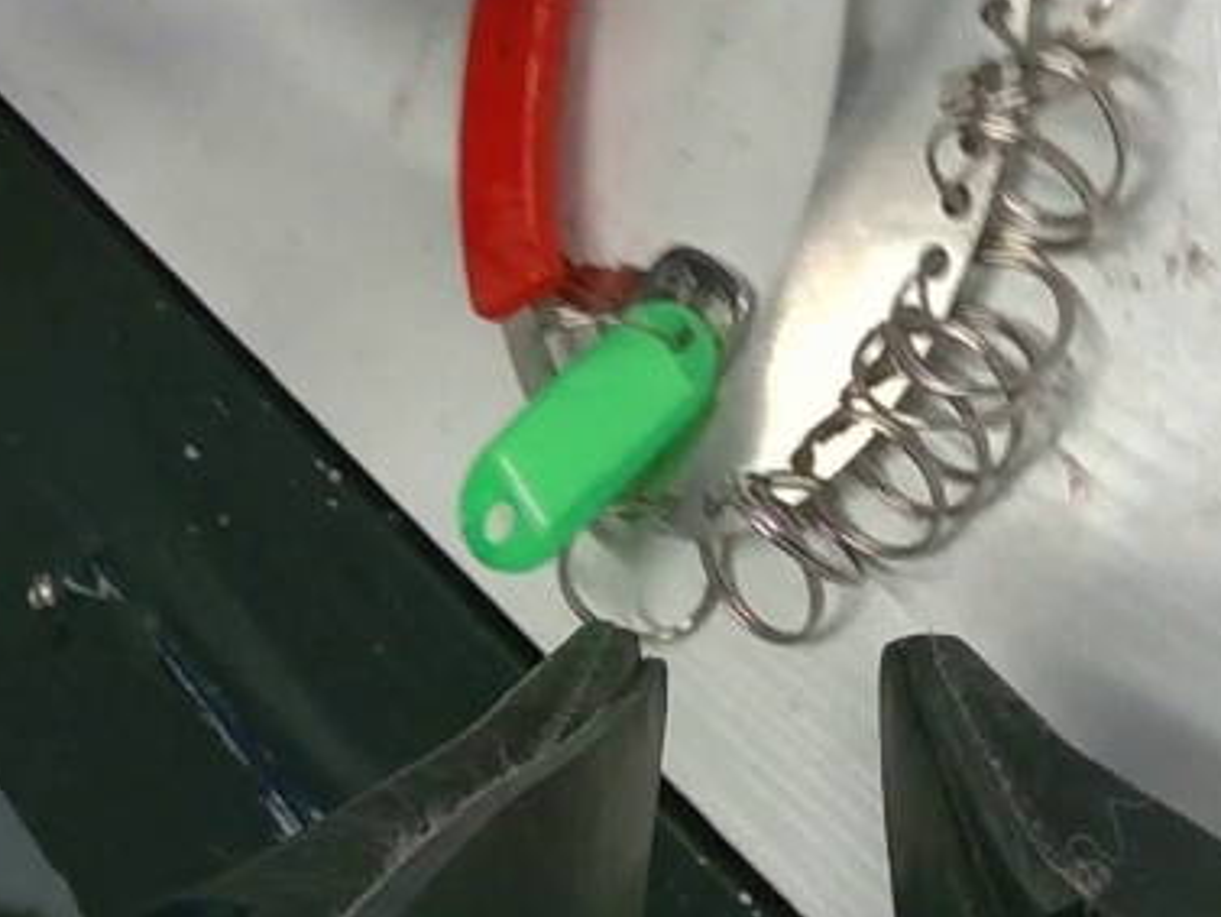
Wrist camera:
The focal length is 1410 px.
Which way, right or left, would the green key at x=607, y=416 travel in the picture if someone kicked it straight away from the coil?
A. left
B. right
A
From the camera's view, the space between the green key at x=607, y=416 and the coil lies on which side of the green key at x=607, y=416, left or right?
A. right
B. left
A
